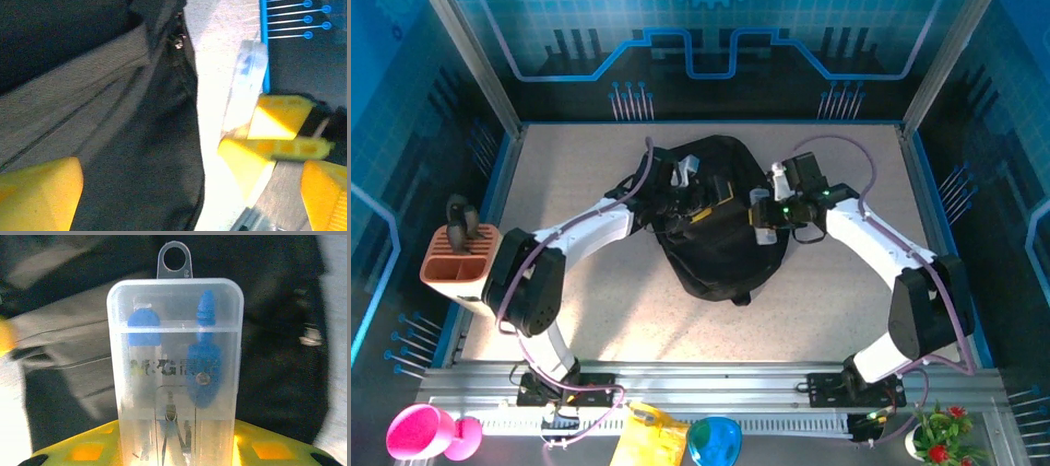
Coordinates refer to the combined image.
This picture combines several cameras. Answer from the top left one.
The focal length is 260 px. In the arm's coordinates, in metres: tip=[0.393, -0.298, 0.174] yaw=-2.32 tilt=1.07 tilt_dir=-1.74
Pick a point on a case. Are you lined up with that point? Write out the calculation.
Case: at (245, 76)
Where the gripper would land if lowered straight down: (44, 138)
Offset right in the image ≈ 0.063 m
Offset up in the image ≈ 0.037 m
Image right, in the arm's axes = (cos(yaw), sin(yaw)) = (cos(-2.32), sin(-2.32)) = (-0.681, -0.732)
Image up, in the arm's axes = (-sin(yaw), cos(yaw)) = (0.732, -0.681)
Move = offset right × image right + offset up × image up = 0.063 × (-0.681, -0.732) + 0.037 × (0.732, -0.681) = (-0.016, -0.071) m
Target = tip + move = (0.393, -0.298) + (-0.016, -0.071) = (0.377, -0.369) m
Distance to move = √((-0.016)² + (-0.071)²) = 0.073 m
Lined up (within 0.02 m)? 0.073 ≥ 0.02, so no
